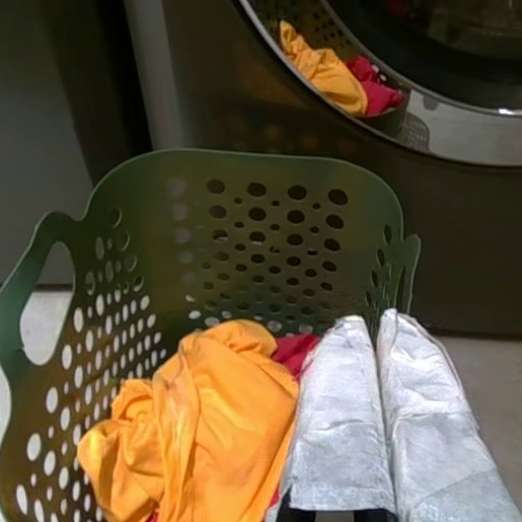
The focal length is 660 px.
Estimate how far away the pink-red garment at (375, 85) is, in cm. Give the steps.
Physical size ≈ 4.7 cm
Opposite edges: (367, 59), (384, 110)
Size in the image = sqrt((384 - 367)^2 + (110 - 59)^2) = 54 px
Depth = focal length * physical size / size in the image = 660 * 4.7 / 54 = 57.4 cm
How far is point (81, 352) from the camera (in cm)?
54.9
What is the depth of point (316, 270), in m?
0.715
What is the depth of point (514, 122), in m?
0.588
